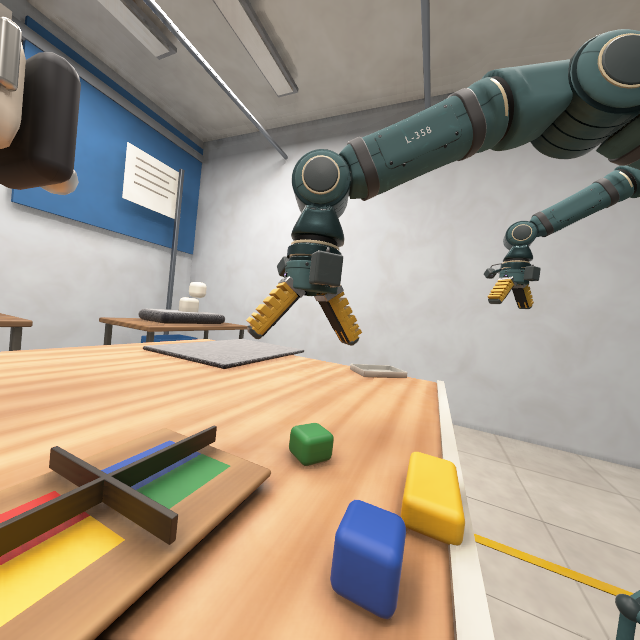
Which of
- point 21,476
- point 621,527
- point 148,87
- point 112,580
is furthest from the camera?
point 148,87

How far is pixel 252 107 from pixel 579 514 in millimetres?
4593

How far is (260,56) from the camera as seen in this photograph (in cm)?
236.4

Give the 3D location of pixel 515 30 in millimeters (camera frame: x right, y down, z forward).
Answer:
(1522, -2253, 2067)

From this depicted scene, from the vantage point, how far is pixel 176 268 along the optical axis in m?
3.821

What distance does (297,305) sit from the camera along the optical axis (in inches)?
130.77

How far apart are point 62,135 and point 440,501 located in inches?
25.89

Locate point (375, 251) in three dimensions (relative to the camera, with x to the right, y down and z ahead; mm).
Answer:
(617, -761, 2951)

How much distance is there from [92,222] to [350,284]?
282.4 cm

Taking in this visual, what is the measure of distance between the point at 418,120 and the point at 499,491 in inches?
80.68

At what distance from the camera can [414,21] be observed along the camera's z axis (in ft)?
6.834

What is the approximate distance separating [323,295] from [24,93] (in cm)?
51.9

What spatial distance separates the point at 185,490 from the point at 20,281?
3.432m

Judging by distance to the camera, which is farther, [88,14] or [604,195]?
[88,14]

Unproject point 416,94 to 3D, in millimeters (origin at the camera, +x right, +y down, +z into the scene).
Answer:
(998, -2331, 2746)

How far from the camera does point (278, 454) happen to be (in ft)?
1.080

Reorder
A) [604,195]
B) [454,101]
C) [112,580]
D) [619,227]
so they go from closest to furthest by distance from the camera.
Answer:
1. [112,580]
2. [454,101]
3. [604,195]
4. [619,227]

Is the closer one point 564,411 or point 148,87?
point 564,411

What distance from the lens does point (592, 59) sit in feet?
0.920

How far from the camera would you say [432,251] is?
272.2 cm

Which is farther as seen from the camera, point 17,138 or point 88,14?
point 88,14

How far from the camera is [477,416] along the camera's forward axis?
2.540 meters

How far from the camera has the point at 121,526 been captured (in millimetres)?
185
